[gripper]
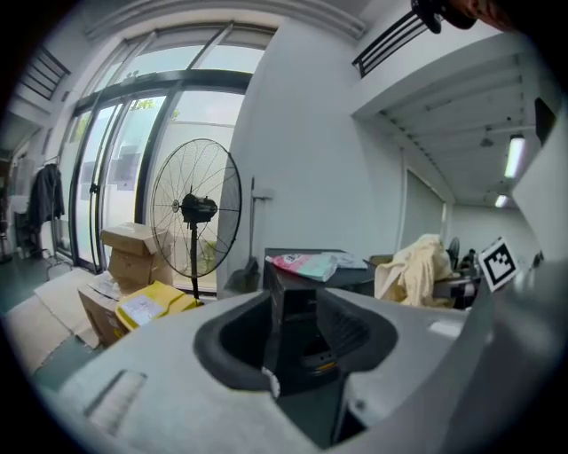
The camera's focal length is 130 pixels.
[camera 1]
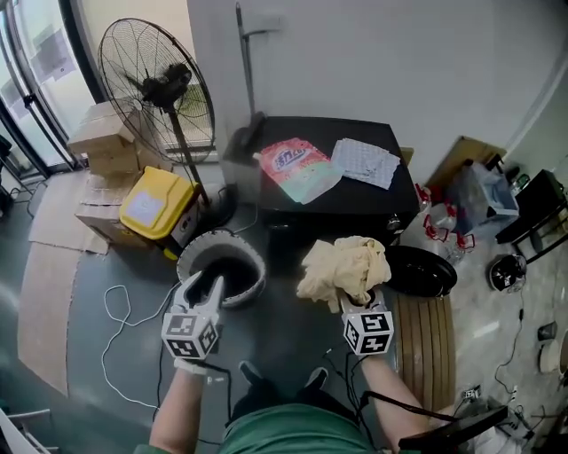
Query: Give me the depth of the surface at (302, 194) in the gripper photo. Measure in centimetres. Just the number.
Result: 117.3
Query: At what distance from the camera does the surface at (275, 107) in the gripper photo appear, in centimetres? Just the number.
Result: 99.6
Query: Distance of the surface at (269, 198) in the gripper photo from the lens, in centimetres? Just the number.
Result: 109.4
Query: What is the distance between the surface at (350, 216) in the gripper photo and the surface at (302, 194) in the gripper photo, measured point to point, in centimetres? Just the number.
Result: 60.8
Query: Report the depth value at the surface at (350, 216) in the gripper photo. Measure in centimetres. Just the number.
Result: 136.8
